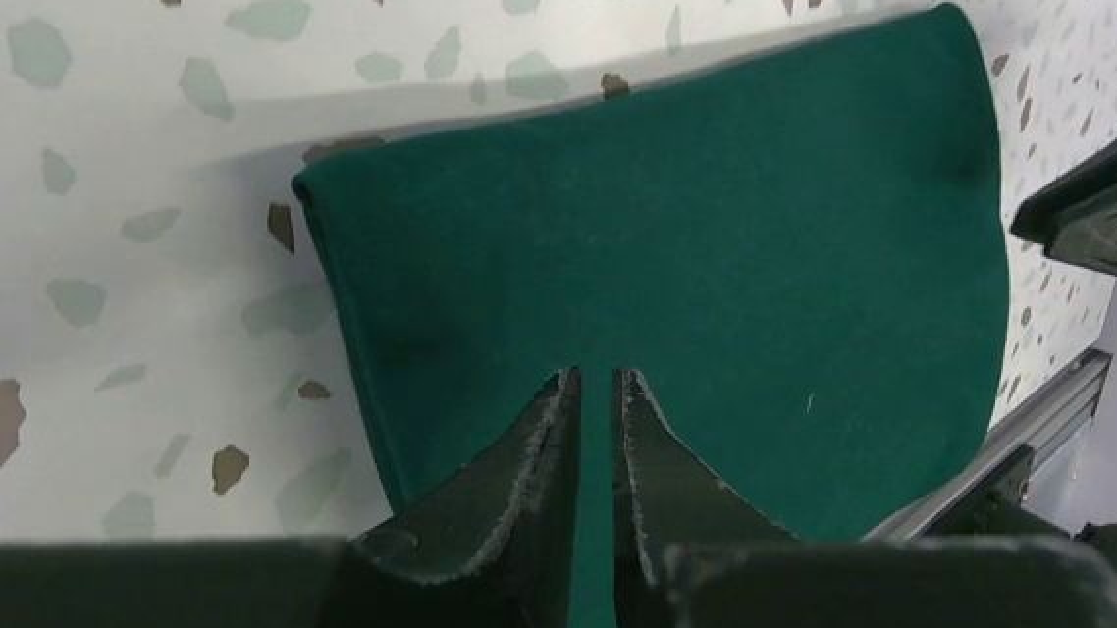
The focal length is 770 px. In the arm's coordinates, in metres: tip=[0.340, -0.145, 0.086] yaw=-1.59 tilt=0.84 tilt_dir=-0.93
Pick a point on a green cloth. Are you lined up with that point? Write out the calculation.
Green cloth: at (770, 234)
Going straight down, the gripper lands at: (498, 314)
Gap right in the picture ≈ 0.099 m
Gap up in the picture ≈ -0.004 m
Picture right, in the arm's axes = (cos(yaw), sin(yaw)) = (cos(-1.59), sin(-1.59)) = (-0.019, -1.000)
Picture up, in the arm's axes = (-sin(yaw), cos(yaw)) = (1.000, -0.019)
Move = gap right × picture right + gap up × picture up = 0.099 × (-0.019, -1.000) + (-0.004) × (1.000, -0.019) = (-0.006, -0.099) m
Target = tip + move = (0.340, -0.145) + (-0.006, -0.099) = (0.334, -0.244) m
Length of the move = √((-0.006)² + (-0.099)²) = 0.099 m
Lined up (within 0.02 m)? 0.099 ≥ 0.02, so no
